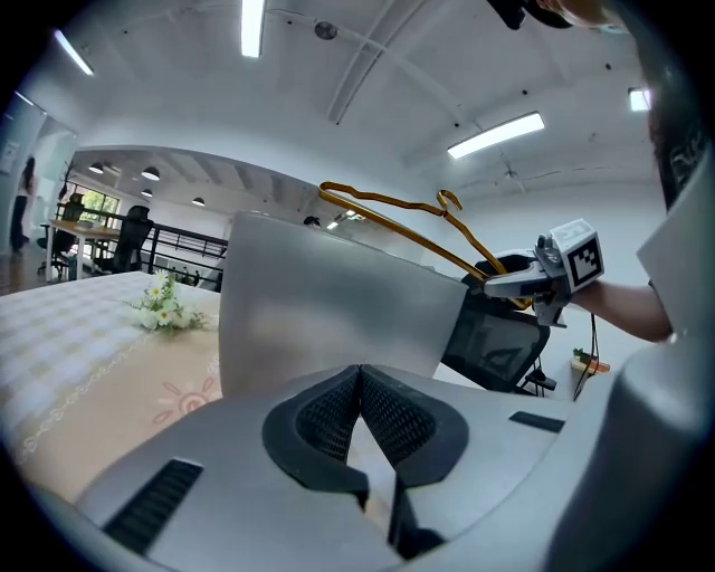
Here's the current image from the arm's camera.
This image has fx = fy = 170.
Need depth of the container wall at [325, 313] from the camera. 7.1 in
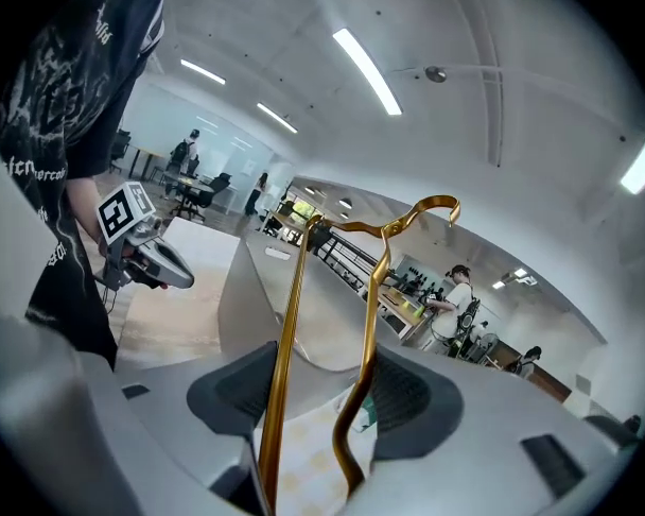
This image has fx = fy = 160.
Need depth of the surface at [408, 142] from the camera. 112.8 in
